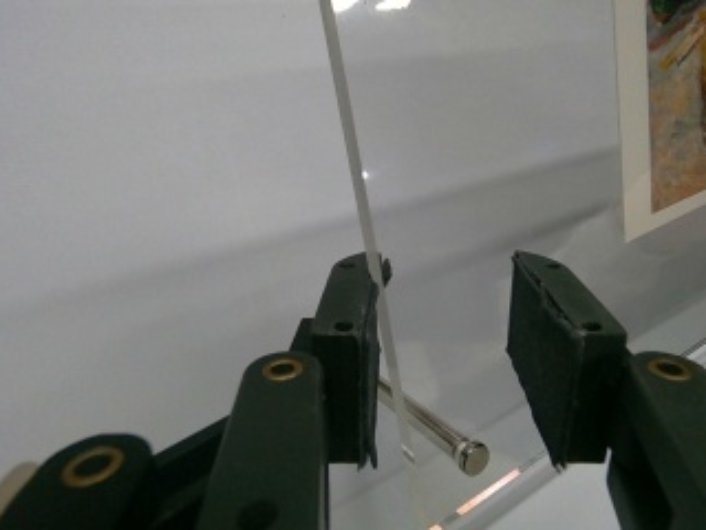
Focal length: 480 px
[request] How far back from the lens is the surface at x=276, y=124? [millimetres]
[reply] 246
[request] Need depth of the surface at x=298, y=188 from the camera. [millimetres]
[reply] 218
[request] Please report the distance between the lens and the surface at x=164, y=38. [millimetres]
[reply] 285
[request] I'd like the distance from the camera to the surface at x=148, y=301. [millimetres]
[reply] 171
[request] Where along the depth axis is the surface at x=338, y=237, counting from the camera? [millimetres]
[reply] 201
